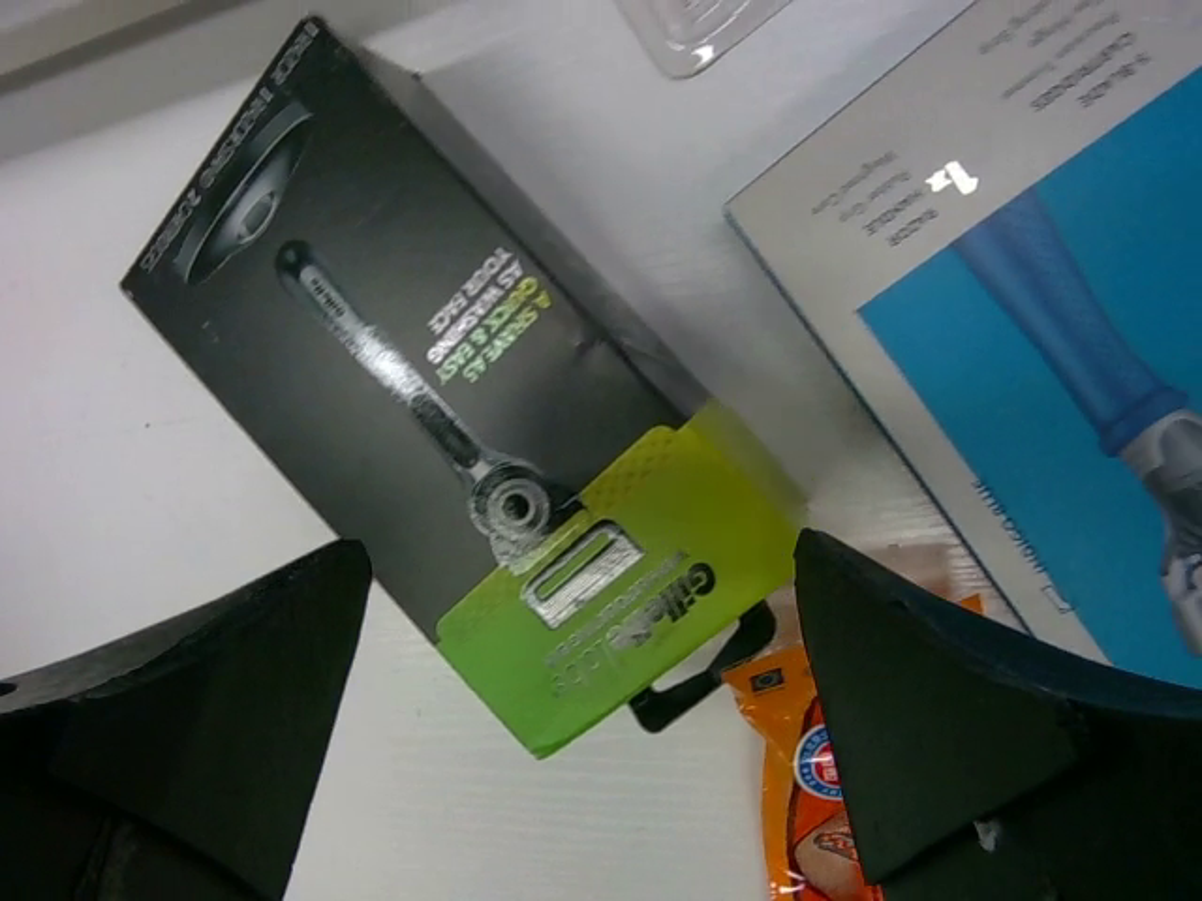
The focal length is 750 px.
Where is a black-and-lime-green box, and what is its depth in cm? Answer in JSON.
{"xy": [348, 273], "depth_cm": 19.0}
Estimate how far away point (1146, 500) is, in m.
0.175
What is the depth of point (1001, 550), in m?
0.184
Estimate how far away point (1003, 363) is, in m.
0.176
